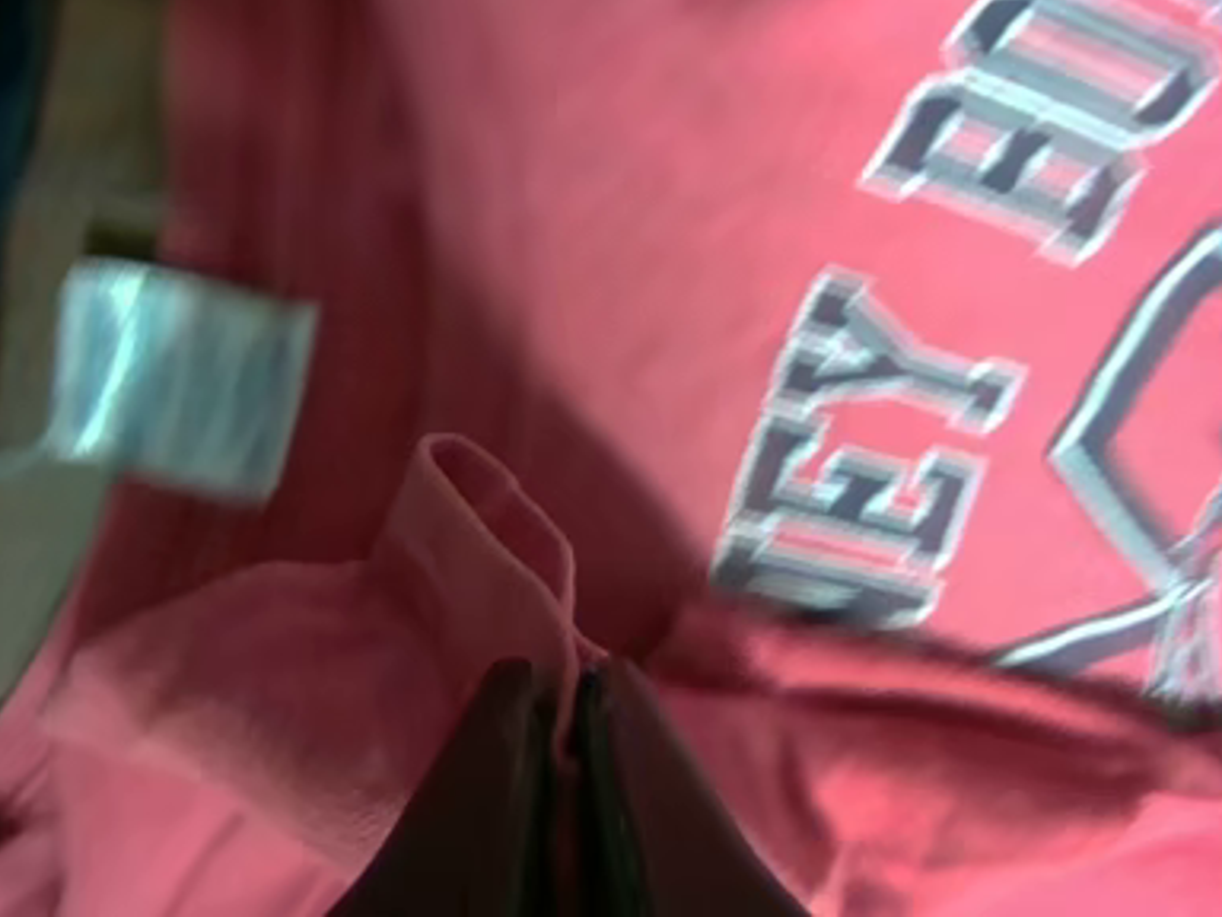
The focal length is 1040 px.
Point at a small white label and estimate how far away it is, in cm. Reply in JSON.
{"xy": [179, 348], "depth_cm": 15.8}
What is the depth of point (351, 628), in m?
0.171
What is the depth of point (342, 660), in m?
0.167
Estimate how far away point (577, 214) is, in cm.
16.6
